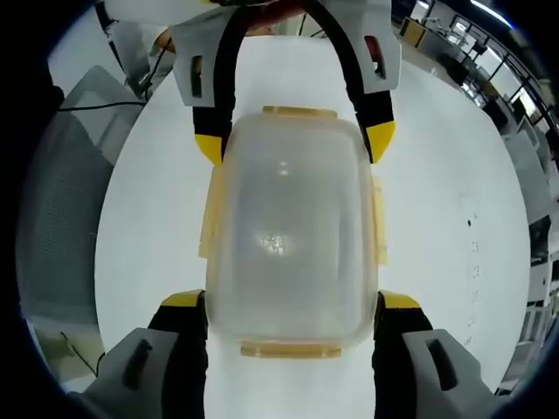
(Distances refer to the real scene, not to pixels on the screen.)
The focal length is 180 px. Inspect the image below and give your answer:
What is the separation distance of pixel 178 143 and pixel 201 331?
233 millimetres

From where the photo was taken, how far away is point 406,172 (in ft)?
0.683

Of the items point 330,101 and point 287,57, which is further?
point 287,57

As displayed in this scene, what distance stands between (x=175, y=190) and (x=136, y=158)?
0.374 feet

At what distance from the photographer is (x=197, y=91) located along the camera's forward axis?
8.1 cm

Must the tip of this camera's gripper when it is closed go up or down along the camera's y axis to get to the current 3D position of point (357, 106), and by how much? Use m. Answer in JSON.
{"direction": "up", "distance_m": 0.120}

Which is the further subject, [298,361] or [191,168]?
[191,168]

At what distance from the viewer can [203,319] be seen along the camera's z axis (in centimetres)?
8.0

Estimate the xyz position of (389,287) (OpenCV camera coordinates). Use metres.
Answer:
(0.110, 0.081, 0.167)

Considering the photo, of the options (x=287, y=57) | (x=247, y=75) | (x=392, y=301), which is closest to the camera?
(x=392, y=301)

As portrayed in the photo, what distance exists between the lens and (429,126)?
0.799 ft

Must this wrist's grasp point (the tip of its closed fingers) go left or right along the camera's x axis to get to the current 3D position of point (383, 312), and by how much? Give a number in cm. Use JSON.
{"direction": "right", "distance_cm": 3.7}

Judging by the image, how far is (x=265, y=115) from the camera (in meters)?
0.133

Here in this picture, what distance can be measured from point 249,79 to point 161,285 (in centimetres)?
32.7

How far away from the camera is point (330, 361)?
0.143 metres

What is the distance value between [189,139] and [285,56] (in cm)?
26.5

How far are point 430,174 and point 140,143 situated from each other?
0.451m

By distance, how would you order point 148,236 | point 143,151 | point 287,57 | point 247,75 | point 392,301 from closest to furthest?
point 392,301
point 148,236
point 143,151
point 247,75
point 287,57

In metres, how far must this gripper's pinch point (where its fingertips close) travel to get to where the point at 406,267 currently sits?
0.133

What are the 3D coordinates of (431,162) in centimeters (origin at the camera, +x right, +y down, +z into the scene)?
(22.4, -7.7, 21.7)

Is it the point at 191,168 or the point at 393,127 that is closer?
the point at 393,127

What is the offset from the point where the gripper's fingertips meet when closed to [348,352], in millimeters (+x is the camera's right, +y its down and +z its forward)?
(54, 92, 19)

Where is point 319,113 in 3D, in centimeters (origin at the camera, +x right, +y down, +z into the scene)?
(2.6, -8.0, 13.4)

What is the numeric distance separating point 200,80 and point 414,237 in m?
0.251

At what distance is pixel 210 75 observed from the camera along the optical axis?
72 millimetres

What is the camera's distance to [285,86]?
0.245 meters

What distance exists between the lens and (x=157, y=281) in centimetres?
16.1
